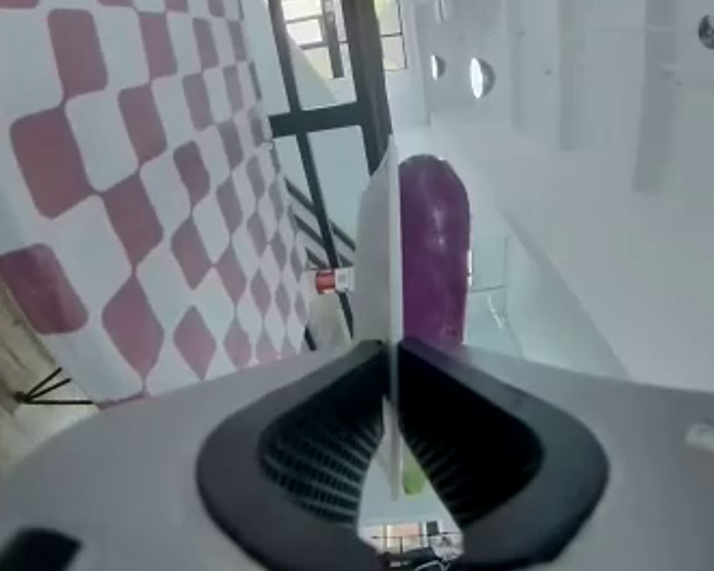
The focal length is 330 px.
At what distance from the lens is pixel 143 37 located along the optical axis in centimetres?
29.3

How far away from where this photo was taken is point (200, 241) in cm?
46.2

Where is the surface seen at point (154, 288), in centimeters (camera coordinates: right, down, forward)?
(-24.0, 1.4, 36.7)

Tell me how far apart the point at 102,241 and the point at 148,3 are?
0.315m

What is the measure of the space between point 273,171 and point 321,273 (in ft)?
1.029

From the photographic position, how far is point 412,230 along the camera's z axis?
0.133 metres

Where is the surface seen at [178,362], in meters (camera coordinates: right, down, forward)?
(-0.222, 0.105, 0.401)

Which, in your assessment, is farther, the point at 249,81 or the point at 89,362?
the point at 249,81

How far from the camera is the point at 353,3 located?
56.9 cm

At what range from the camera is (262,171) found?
2.242 feet

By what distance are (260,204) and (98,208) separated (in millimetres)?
409

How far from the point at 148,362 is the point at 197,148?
1.013ft

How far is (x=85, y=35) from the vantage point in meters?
0.214

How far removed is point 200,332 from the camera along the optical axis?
451mm

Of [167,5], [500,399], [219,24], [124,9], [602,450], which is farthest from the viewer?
[219,24]

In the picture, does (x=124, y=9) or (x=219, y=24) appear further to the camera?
(x=219, y=24)

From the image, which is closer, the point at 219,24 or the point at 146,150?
the point at 146,150

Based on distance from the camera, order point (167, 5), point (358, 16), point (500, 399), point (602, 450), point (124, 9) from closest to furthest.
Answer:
point (602, 450) < point (500, 399) < point (124, 9) < point (167, 5) < point (358, 16)

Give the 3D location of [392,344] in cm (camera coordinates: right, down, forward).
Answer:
(1.2, 2.0, 11.2)

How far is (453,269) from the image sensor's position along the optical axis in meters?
0.137

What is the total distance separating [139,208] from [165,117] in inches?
5.29

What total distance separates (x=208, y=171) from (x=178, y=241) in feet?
0.449

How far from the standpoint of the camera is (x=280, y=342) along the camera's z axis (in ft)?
2.405
